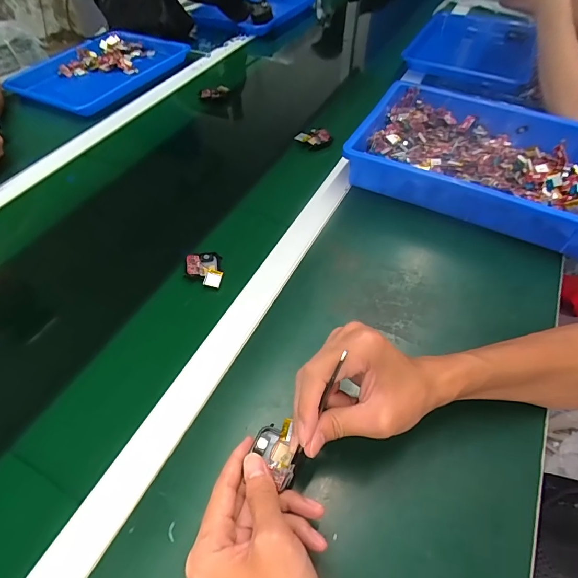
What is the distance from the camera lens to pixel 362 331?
0.285 metres

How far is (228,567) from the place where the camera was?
0.757 ft

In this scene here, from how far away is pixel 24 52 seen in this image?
1.829 meters

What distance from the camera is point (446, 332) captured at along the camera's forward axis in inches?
16.62

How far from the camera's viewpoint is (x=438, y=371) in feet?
1.008

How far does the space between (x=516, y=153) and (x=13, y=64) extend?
2.206 m

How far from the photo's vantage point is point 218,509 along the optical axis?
25.9 cm

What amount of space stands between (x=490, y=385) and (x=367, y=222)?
10.92 inches

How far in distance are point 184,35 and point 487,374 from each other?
1.056m

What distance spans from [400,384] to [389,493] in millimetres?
112

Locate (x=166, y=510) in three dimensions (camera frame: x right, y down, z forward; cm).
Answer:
(-10.1, 18.4, 31.2)

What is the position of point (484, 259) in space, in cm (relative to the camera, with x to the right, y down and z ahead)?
(25.7, -3.9, 49.7)

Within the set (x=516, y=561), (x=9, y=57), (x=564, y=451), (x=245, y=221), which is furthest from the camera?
(x=9, y=57)

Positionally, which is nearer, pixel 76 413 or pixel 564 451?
pixel 76 413

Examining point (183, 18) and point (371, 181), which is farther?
point (183, 18)

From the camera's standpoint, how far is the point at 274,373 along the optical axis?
39.3 cm

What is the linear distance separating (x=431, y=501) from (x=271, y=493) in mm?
147

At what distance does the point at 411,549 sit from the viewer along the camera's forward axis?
29.8 cm

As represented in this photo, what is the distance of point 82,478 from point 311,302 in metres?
0.278

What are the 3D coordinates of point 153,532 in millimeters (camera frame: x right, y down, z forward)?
(-109, 195, 303)

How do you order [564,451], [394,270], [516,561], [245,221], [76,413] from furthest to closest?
1. [564,451]
2. [245,221]
3. [394,270]
4. [76,413]
5. [516,561]

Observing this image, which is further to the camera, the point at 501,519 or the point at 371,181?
the point at 371,181

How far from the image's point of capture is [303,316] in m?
0.431
